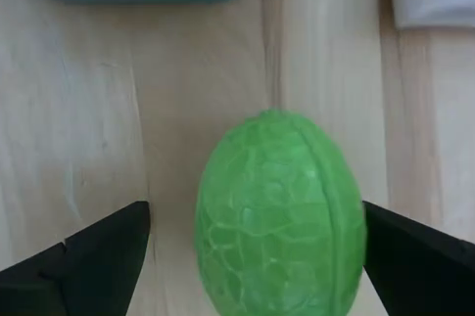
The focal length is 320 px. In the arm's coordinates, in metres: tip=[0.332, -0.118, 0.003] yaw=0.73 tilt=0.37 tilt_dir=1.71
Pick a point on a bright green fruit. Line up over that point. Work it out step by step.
Bright green fruit: at (280, 239)
Going straight down, the gripper lands at: (253, 217)
Gap right in the image ≈ -0.002 m
Gap up in the image ≈ 0.002 m
Image right, in the arm's axes = (cos(yaw), sin(yaw)) = (cos(0.73), sin(0.73)) = (0.745, 0.667)
Image up, in the arm's axes = (-sin(yaw), cos(yaw)) = (-0.667, 0.745)
Move = gap right × image right + gap up × image up = -0.002 × (0.745, 0.667) + 0.002 × (-0.667, 0.745) = (-0.003, 0.000) m
New position = tip + move = (0.332, -0.118) + (-0.003, 0.000) = (0.329, -0.118) m
Length of the move = √((-0.003)² + 0.000²) = 0.003 m
Lined up to begin with (within 0.02 m)? 0.003 < 0.02, so yes
